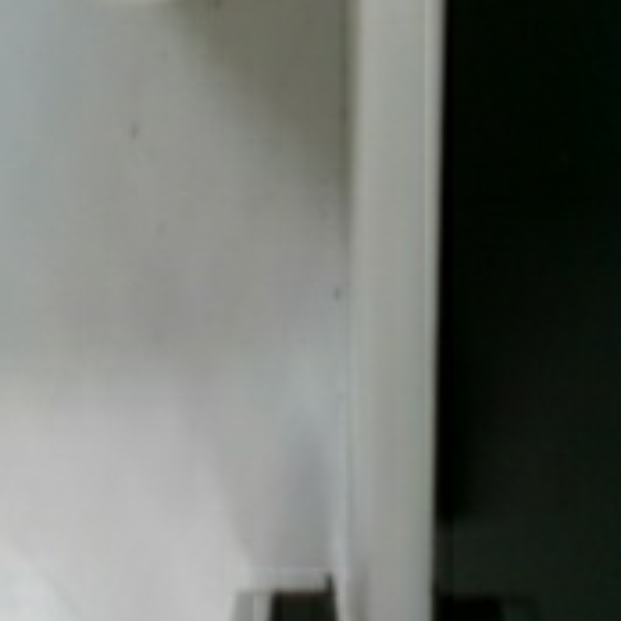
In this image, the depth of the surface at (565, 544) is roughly 3.7 inches.
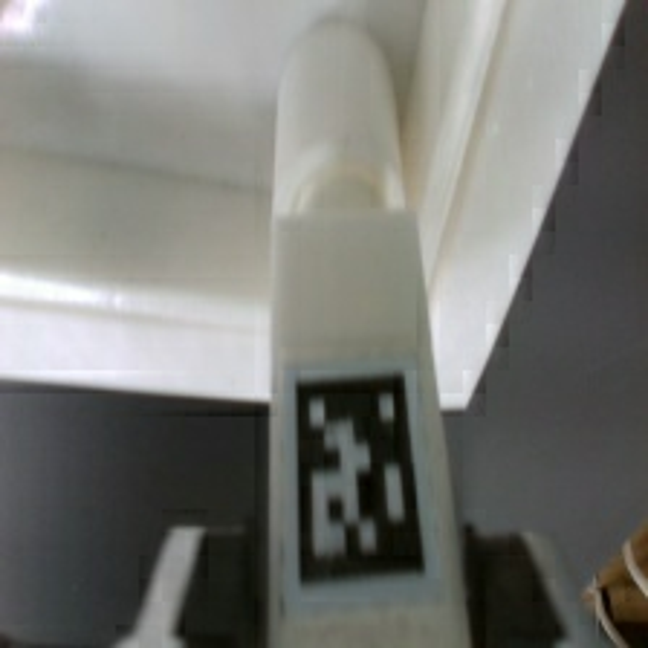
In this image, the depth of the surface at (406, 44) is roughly 4.6 inches.
